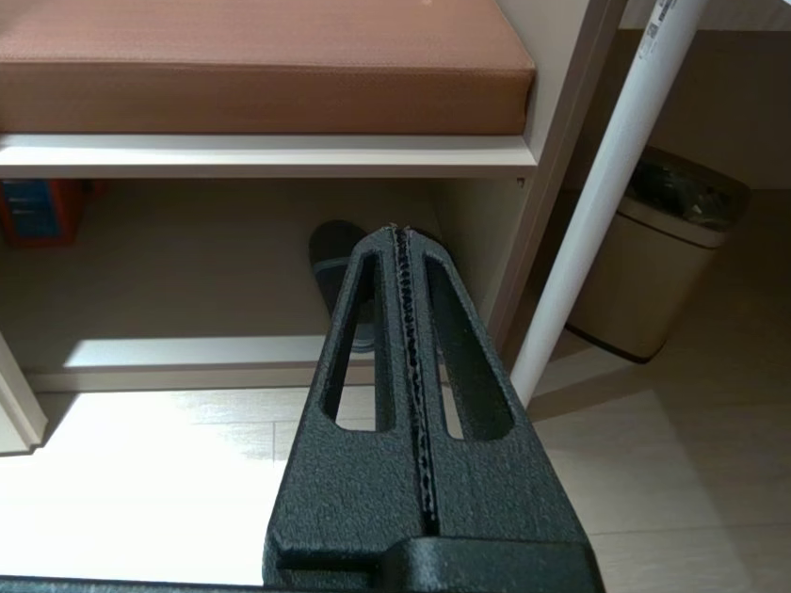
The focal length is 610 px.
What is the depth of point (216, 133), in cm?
68.9
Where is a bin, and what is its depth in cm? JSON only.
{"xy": [681, 207], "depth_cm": 83.5}
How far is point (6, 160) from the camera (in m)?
0.644
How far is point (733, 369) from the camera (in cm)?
100.9
